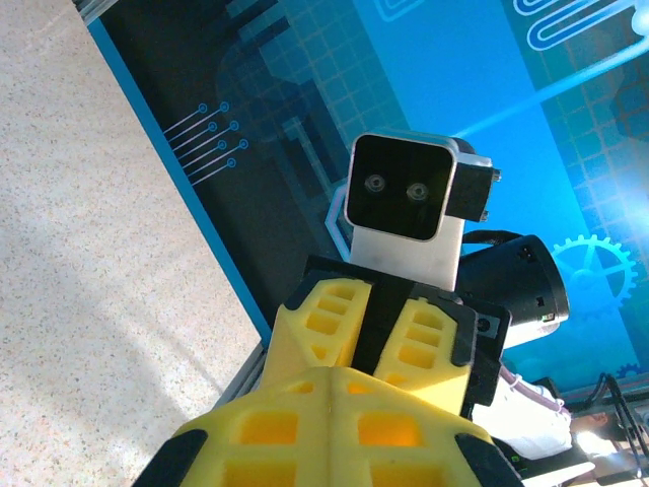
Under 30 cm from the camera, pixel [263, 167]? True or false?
False
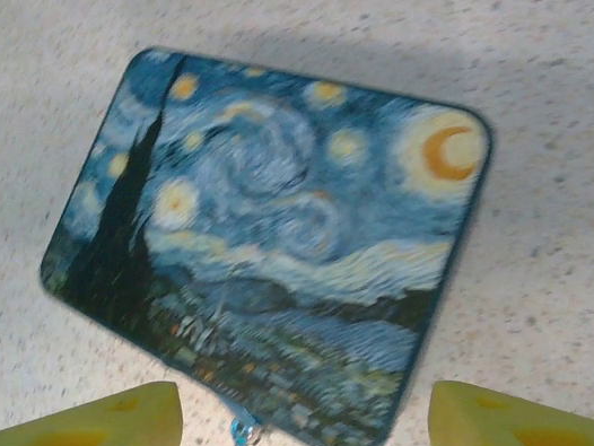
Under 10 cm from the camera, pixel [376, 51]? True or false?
False
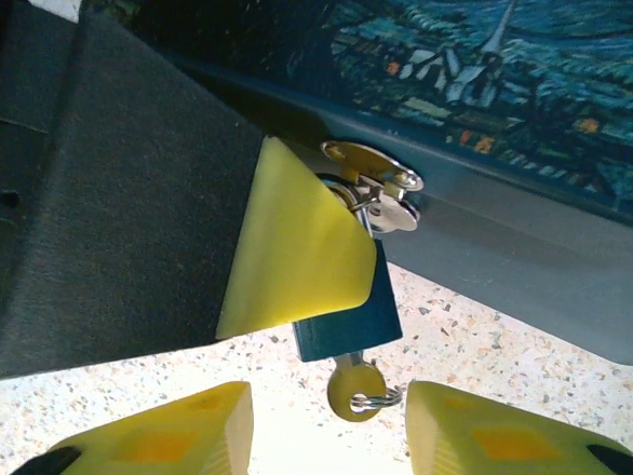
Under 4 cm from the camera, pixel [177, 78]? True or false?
False
